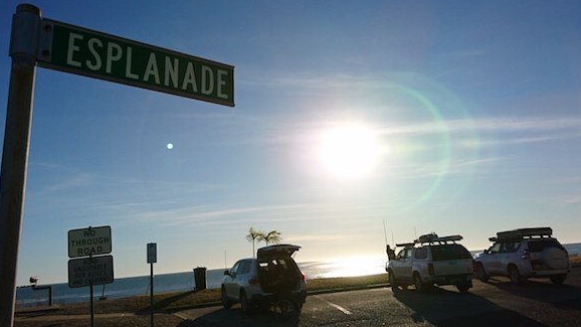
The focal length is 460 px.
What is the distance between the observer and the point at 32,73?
11.2 ft

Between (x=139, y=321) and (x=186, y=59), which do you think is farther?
(x=139, y=321)

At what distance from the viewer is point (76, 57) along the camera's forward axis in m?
3.79

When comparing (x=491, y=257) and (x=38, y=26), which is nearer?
(x=38, y=26)

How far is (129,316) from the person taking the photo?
1468 cm

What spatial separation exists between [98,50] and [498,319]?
1096cm

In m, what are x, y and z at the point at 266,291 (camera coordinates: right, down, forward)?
(-0.73, 3.82, 13.69)

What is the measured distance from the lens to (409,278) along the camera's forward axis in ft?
60.7

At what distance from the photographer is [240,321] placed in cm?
1298

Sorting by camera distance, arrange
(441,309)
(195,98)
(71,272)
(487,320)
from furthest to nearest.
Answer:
(441,309), (487,320), (71,272), (195,98)

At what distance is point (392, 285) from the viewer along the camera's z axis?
19.9m

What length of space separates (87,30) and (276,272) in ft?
38.4

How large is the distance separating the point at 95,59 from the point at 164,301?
15.9m

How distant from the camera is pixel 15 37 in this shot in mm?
3421

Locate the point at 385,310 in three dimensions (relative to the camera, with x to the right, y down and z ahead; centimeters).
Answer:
(271, 422, 1342)

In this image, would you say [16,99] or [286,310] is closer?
[16,99]

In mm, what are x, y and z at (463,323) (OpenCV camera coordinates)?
(4014, 3720, 10975)

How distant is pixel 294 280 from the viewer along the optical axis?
1384cm

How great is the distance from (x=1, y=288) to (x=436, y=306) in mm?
13091

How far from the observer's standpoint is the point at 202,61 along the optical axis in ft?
15.2

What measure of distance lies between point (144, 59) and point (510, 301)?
13757 mm

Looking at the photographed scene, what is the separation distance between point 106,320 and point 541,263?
623 inches

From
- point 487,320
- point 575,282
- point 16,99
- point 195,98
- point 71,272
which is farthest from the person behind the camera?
point 575,282
